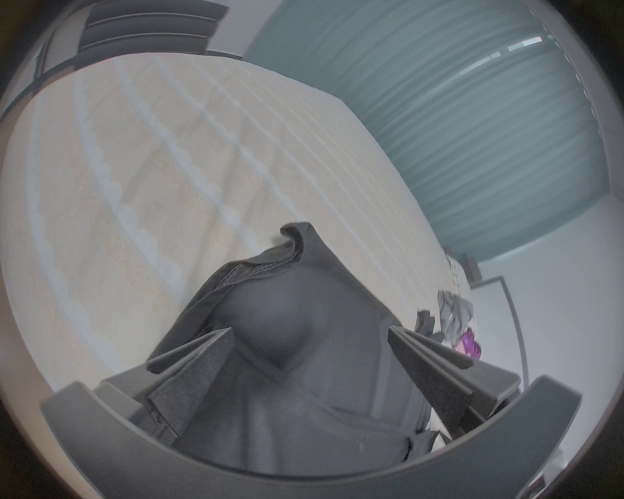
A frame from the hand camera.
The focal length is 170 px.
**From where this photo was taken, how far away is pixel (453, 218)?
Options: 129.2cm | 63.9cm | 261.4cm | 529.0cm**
129.2cm

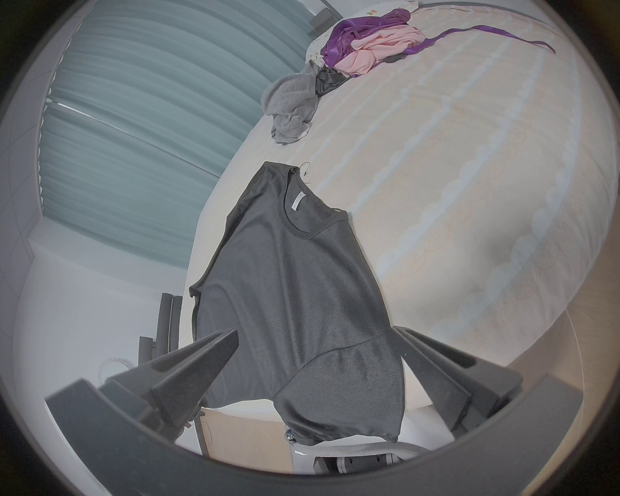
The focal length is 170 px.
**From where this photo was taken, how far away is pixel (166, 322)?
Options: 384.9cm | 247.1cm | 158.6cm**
158.6cm

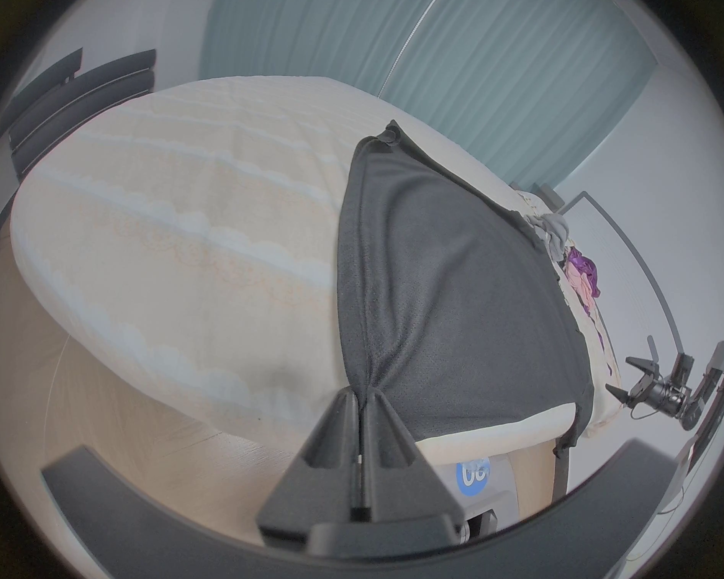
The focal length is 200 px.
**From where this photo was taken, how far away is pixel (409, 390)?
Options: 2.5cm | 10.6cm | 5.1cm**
10.6cm

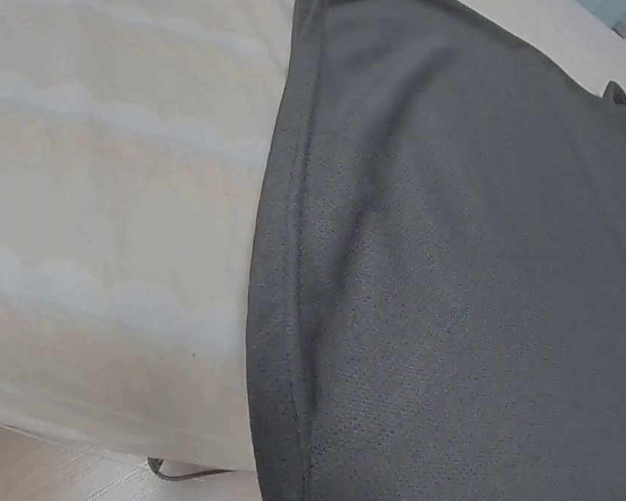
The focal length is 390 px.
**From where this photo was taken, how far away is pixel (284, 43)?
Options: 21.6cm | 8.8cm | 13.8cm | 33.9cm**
21.6cm

